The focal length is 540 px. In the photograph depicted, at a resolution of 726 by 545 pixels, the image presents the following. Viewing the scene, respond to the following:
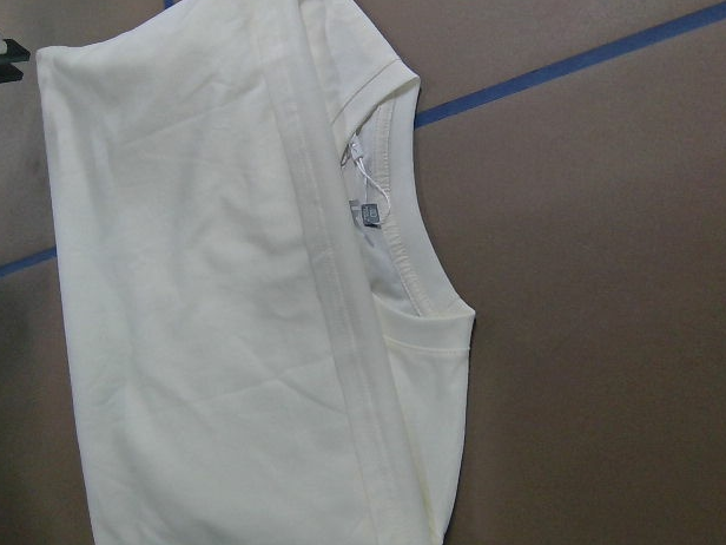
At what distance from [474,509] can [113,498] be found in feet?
0.916

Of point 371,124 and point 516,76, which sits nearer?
point 516,76

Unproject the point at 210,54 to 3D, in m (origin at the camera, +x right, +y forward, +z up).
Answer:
(-0.124, 0.441, 0.176)

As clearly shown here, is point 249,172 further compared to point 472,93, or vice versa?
point 249,172

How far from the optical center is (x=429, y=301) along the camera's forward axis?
350 millimetres

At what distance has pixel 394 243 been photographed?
1.192 ft

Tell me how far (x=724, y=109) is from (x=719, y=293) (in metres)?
0.103

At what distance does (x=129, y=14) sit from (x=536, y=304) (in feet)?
1.398

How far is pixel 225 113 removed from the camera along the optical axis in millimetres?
427

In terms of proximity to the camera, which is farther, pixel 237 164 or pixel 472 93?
pixel 237 164

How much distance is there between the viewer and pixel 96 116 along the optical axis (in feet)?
1.579

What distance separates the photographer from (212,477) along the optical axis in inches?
15.35

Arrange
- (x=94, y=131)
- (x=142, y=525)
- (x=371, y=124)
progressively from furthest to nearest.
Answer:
(x=94, y=131) → (x=142, y=525) → (x=371, y=124)

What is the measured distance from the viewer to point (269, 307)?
1.287ft

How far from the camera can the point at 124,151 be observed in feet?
1.521

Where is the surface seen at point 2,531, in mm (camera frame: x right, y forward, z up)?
(-314, 473, -226)

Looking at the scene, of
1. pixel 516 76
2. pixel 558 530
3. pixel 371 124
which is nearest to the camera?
pixel 558 530

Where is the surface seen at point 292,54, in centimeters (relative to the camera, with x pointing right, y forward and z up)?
(-5.3, 41.0, 16.4)

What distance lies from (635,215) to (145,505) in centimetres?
39.3

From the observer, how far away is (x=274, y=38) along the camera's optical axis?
41.9 cm

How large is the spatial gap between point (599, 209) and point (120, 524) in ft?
1.341

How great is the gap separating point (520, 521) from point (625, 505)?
5.9 cm

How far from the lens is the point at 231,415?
0.392m
